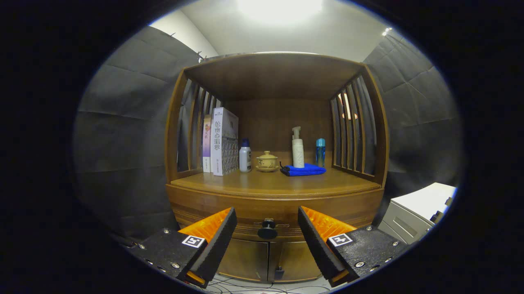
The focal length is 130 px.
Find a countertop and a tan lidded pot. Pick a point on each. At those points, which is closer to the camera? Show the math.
Countertop: at (270, 183), depth ≈ 33.1 cm
Tan lidded pot: at (267, 161), depth ≈ 46.9 cm
Compare the depths: 33.1 < 46.9
Answer: countertop
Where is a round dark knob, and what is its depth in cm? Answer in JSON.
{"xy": [267, 231], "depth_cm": 20.2}
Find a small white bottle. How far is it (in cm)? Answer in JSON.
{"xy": [245, 156], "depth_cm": 46.4}
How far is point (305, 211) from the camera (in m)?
0.13
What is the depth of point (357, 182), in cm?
28.2
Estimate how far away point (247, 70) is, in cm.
33.9
